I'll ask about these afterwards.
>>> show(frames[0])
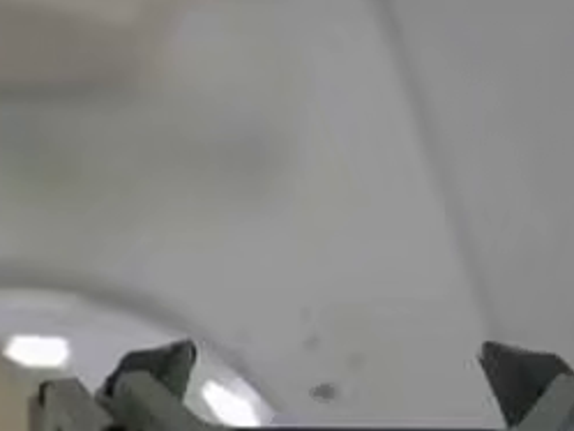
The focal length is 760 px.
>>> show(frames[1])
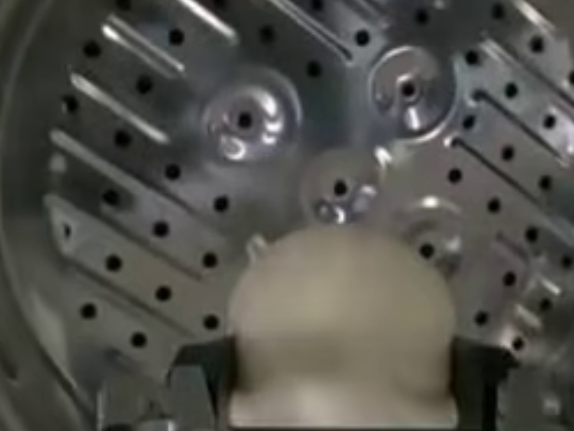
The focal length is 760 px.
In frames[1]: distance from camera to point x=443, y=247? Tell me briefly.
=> The depth is 33.8cm.
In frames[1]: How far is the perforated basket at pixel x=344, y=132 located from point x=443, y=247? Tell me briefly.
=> Straight line: 7.0cm.
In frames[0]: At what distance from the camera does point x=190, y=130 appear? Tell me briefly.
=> Roughly 41.5cm.
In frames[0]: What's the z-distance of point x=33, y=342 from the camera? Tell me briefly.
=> 33.7cm.
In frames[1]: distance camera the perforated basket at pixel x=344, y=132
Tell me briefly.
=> Its depth is about 31.9cm.
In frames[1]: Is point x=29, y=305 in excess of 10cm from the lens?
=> yes
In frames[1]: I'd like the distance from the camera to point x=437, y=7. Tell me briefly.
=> Somewhere near 31.8cm.
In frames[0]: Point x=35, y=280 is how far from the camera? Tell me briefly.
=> Somewhere near 34.7cm.
